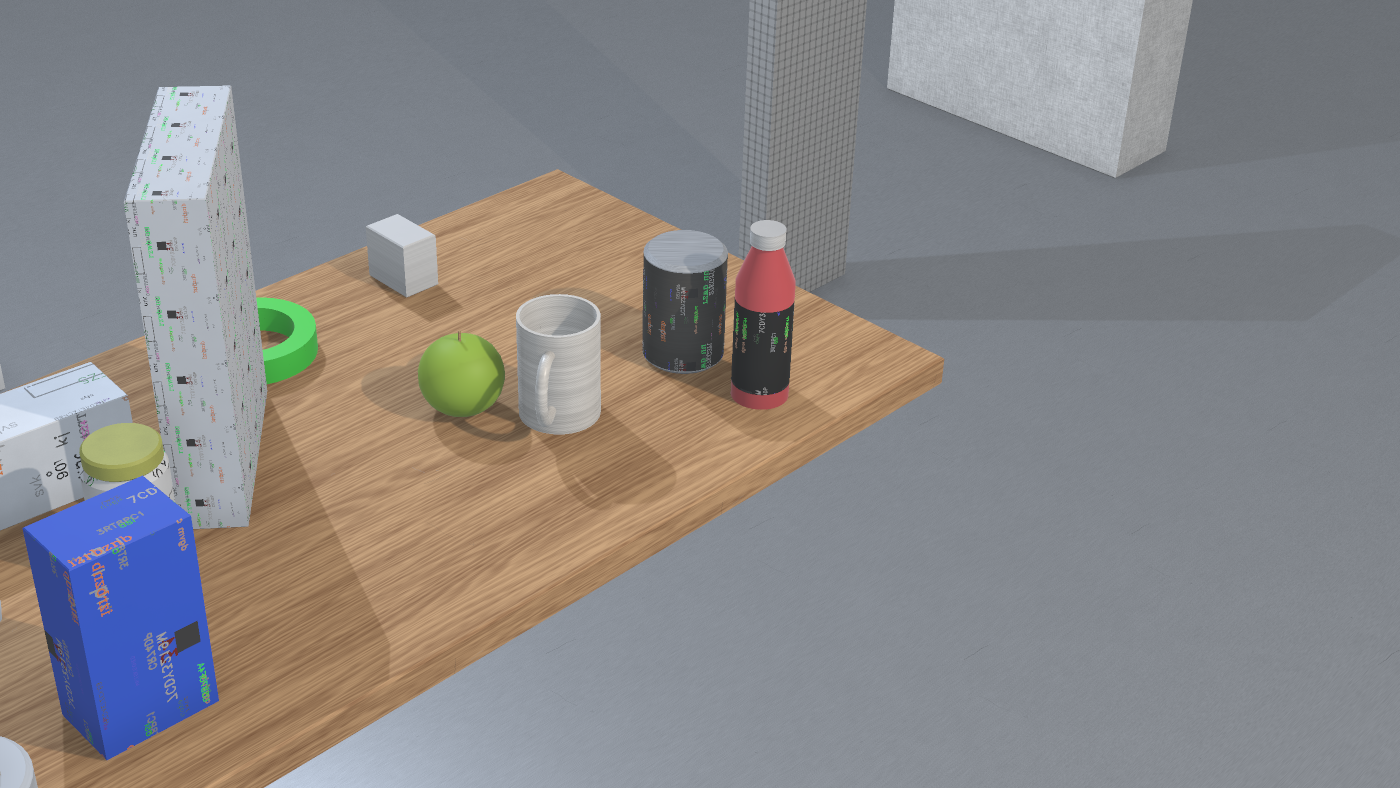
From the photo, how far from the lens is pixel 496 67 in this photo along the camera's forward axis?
12.337 ft

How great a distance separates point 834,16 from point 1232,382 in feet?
2.694

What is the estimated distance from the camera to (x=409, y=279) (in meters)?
1.752

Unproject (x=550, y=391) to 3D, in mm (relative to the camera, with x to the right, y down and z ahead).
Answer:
(-125, -2, 1553)

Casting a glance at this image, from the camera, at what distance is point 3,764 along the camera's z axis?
1.186 m

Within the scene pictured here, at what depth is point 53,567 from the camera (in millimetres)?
1170

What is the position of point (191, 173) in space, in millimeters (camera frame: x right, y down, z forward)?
(-364, -158, 1332)

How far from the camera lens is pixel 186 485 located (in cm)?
142.9

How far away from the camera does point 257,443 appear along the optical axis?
1.534 meters

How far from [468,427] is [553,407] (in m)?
0.079

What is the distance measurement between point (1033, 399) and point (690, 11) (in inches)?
63.12

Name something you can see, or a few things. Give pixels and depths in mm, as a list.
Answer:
- bottle (763, 320): 1567 mm
- mug (559, 363): 1538 mm

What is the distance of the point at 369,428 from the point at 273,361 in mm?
117

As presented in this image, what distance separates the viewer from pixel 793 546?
2463 mm

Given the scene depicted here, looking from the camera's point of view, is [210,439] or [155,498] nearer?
[155,498]

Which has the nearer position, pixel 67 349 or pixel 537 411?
pixel 537 411

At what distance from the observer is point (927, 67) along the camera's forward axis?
3623 millimetres

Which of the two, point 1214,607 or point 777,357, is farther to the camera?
point 1214,607
